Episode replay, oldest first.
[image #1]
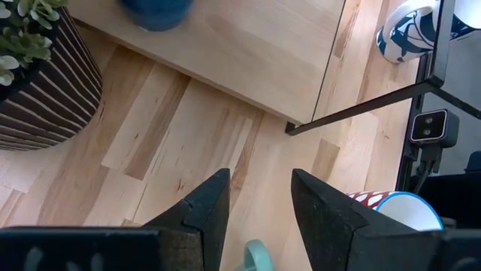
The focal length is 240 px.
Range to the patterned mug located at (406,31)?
328 millimetres

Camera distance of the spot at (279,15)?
283 millimetres

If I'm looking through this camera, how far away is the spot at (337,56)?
355 millimetres

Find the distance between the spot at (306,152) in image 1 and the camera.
314 millimetres

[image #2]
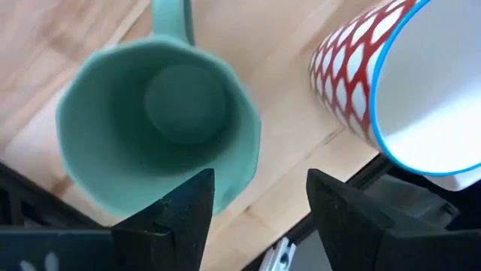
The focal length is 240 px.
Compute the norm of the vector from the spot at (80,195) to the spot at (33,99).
89 millimetres

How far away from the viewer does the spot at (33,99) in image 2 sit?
189 millimetres

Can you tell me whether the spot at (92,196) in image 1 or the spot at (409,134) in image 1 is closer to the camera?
The spot at (92,196) in image 1

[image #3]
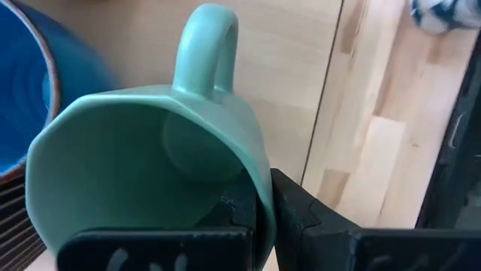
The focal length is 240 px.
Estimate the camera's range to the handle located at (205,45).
81 millimetres

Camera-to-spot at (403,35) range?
263 millimetres

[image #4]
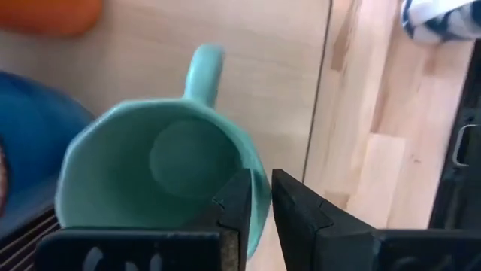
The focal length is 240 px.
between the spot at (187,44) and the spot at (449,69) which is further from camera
The spot at (449,69)

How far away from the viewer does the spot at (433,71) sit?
258 millimetres

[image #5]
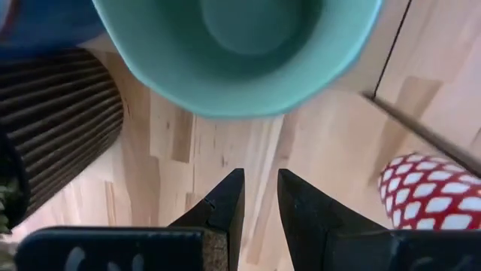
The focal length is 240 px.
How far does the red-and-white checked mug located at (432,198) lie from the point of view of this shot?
174 millimetres

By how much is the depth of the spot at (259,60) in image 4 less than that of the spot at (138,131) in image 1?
65 millimetres

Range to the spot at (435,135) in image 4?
267 millimetres

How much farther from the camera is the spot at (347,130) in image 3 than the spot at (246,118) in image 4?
72 millimetres

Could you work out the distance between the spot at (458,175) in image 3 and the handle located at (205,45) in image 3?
329 millimetres

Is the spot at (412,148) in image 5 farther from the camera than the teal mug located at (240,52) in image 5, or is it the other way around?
The spot at (412,148) in image 5

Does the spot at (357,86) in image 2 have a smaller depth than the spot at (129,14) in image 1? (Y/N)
Y

